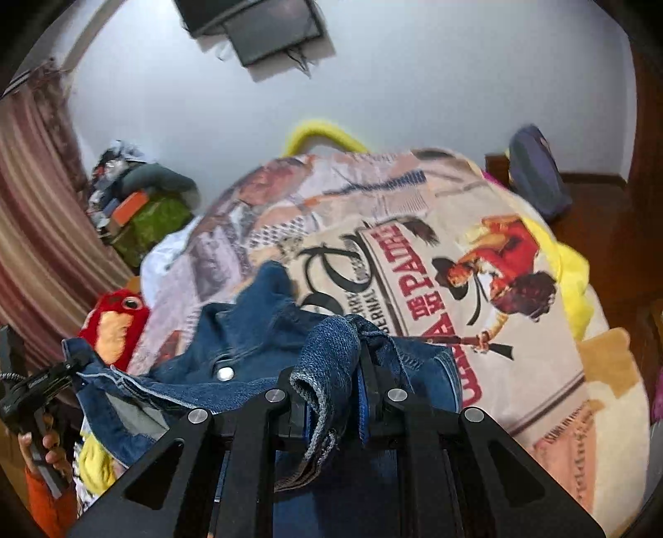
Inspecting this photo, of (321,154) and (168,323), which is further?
(321,154)

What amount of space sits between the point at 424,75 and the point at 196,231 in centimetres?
113.8

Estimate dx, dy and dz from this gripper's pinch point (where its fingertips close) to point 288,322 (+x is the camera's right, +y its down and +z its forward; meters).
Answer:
(-0.046, 0.006, 0.116)

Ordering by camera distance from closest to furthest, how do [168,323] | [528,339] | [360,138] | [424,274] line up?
[528,339] → [424,274] → [168,323] → [360,138]

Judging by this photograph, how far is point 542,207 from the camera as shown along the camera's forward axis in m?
0.87

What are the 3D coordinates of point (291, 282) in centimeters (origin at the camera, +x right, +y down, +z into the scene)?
(-5.1, 0.4, 30.0)

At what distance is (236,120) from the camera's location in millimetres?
1093

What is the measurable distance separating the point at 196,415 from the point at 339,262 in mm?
258

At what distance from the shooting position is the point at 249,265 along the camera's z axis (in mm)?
458

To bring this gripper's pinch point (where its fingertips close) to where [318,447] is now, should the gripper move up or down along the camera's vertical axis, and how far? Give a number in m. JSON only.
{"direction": "down", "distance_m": 0.024}

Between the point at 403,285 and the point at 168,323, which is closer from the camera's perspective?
the point at 403,285

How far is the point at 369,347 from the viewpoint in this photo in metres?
0.12

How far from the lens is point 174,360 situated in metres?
0.35

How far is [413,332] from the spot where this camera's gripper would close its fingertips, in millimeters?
139

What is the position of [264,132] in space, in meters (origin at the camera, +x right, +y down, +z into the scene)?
(-0.367, -0.777, 1.151)

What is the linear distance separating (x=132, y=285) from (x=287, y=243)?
1605 millimetres

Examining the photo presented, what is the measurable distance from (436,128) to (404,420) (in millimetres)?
1334

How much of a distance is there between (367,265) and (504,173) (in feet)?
1.89

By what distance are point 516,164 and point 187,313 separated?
1.43 m

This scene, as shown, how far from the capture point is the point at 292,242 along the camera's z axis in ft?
1.34

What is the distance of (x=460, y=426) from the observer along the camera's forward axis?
0.06 m

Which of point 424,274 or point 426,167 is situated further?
point 426,167

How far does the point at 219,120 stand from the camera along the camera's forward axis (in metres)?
1.09

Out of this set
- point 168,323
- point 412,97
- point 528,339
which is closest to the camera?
point 528,339

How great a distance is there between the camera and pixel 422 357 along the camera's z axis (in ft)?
0.69

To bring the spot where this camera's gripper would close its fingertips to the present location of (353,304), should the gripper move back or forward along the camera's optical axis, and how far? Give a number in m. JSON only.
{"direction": "forward", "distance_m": 0.140}

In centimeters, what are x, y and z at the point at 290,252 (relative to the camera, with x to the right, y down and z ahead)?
(-6.6, -4.1, 38.2)
